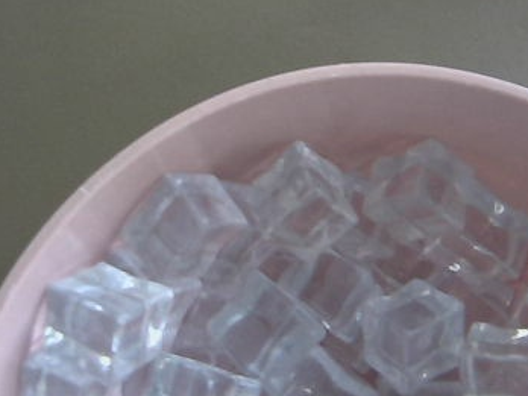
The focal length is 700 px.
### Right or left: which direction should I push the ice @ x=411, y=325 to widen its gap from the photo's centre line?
right

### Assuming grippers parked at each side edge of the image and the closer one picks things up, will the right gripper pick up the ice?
yes

